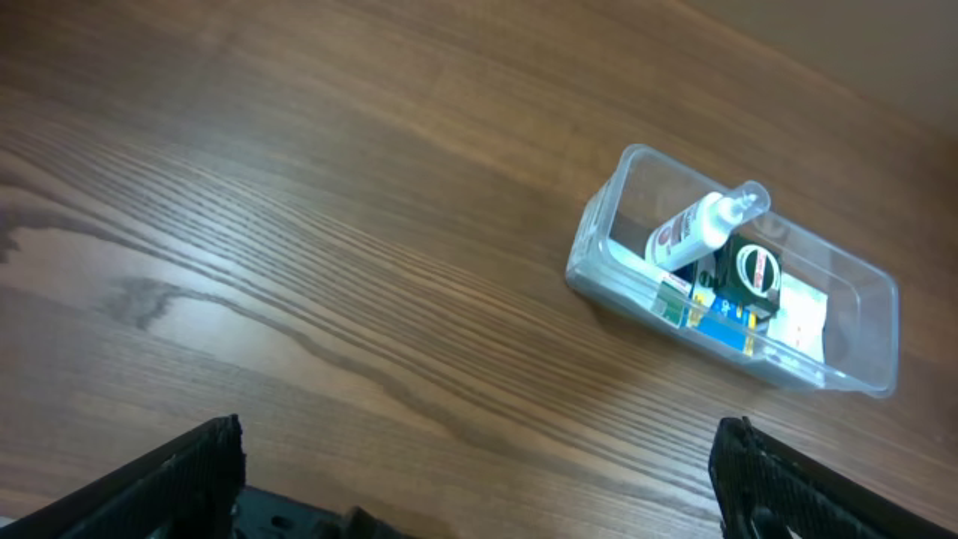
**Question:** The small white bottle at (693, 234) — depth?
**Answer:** around 44.6 centimetres

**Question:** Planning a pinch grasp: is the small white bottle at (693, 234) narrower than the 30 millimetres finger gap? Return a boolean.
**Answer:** false

